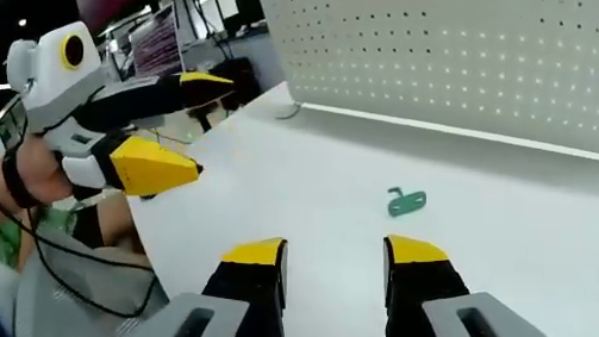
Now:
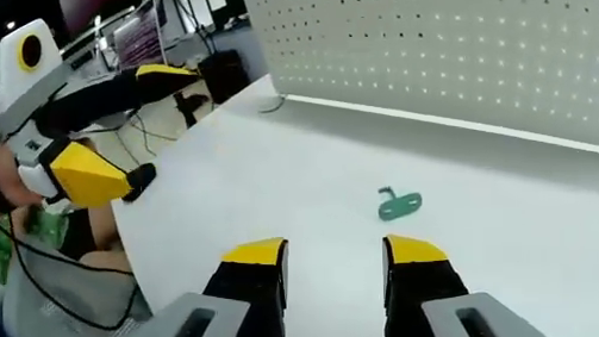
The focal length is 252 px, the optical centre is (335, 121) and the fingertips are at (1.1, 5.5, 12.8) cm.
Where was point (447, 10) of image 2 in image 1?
[452, 26]
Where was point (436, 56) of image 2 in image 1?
[442, 69]
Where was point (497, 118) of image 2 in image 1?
[497, 126]
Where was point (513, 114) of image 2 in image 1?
[513, 123]
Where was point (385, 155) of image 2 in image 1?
[394, 160]
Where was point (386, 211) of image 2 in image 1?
[395, 207]
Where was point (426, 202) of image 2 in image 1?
[430, 201]
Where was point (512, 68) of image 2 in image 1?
[512, 80]
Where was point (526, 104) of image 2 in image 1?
[525, 113]
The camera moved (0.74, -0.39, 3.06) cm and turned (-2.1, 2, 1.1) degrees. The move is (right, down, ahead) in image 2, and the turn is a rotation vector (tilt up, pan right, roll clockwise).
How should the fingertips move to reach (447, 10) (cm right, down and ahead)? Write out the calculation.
Same point in image 1: (452, 26)
Lens distortion: too large to triangulate
Depth by eye ≈ 24.4 cm
Right of the camera ≈ 12.6 cm
Down from the camera ≈ -12.6 cm
From the fingertips = (right, down, depth) − fingertips = (12.6, -12.6, 24.4) − (1.1, 5.5, 12.8) = (11.5, -18.1, 11.6) cm
Would the fingertips close on that exact spot? no
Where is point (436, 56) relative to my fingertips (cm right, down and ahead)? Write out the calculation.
Same point in image 1: (442, 69)
Lens distortion: small
With the camera's turn undone = (442, 69) rotated by (2.1, -2, -1.1) degrees = (432, 58)
Disparity in x = 432 − 436 = -4 px, too small to triangulate
Depth by eye ≈ 28.6 cm
Right of the camera ≈ 12.4 cm
Down from the camera ≈ -8.1 cm
From the fingertips = (right, down, depth) − fingertips = (12.4, -8.1, 28.6) − (1.1, 5.5, 12.8) = (11.3, -13.6, 15.8) cm
Would the fingertips close on that exact spot? no
